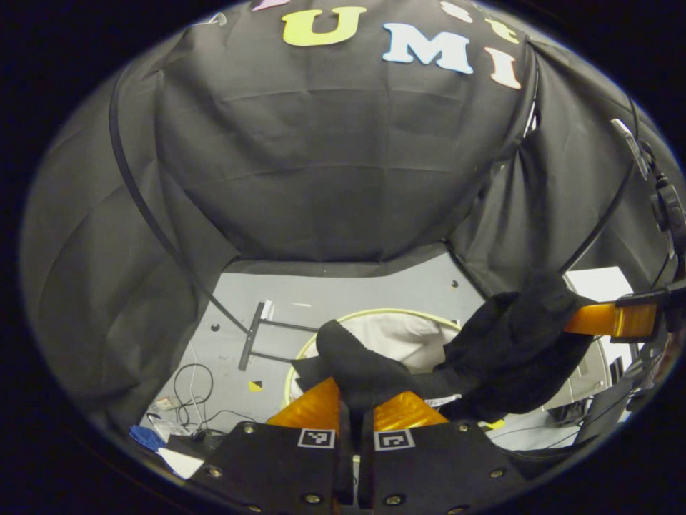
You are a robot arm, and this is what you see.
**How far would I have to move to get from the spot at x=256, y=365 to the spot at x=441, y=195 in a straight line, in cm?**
The distance is about 114.1 cm.

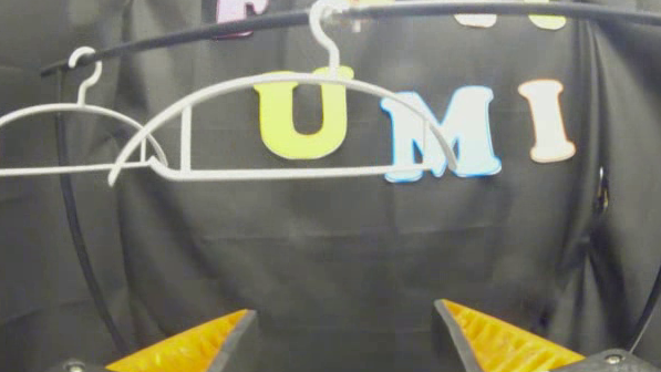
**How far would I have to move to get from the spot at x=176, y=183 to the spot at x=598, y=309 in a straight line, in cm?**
The distance is about 155.1 cm.

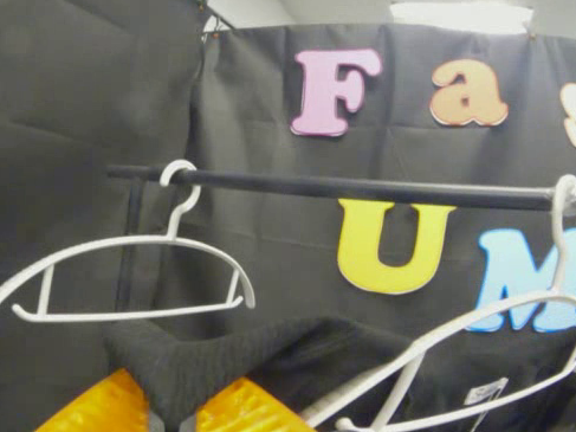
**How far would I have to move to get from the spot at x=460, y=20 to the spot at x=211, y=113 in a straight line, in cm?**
The distance is about 243.4 cm.

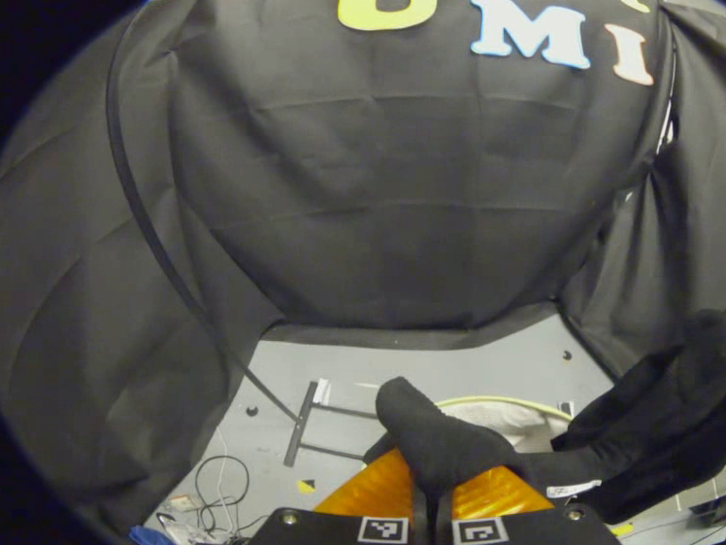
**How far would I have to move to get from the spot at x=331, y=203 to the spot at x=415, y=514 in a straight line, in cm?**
The distance is about 89.0 cm.

